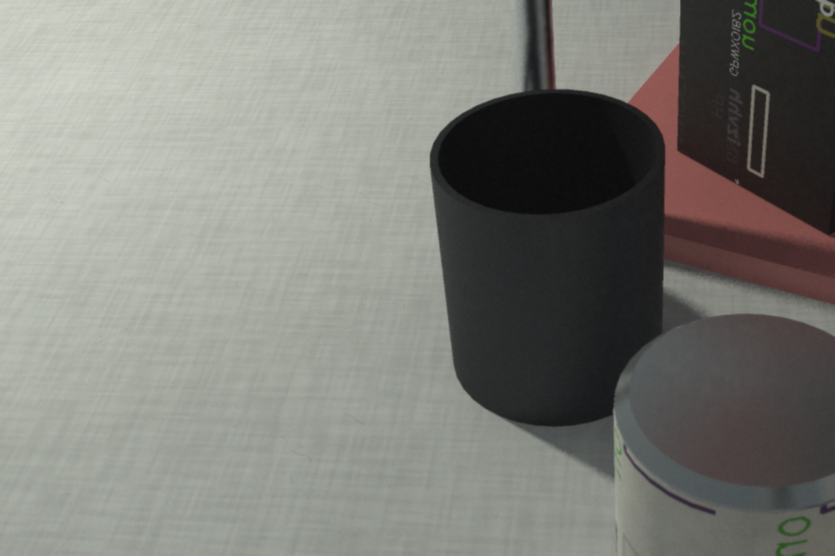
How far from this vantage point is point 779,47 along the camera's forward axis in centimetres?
52.6

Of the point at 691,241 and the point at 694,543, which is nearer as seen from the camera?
the point at 694,543

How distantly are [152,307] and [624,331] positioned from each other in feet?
0.722

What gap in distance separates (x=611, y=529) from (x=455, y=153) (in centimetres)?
15.0

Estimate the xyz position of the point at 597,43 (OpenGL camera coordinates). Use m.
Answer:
(0.100, 0.129, -0.725)

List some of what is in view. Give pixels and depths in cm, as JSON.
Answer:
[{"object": "mug", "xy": [551, 274], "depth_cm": 45.4}]

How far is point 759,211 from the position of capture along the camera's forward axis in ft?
1.871

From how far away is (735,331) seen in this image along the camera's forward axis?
37.0 centimetres

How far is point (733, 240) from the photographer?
1.827 feet

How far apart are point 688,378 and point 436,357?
193 millimetres

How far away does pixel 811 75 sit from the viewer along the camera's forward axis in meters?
0.519

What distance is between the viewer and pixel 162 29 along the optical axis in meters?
0.793

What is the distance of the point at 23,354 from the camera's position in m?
0.568

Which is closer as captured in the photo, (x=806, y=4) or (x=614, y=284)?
(x=614, y=284)

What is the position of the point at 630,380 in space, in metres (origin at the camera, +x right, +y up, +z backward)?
(0.058, -0.028, -0.359)

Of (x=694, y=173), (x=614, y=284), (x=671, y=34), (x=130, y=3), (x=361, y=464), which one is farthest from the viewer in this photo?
(x=130, y=3)

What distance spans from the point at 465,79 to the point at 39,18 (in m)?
0.291

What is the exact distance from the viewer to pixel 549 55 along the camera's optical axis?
53.9 centimetres
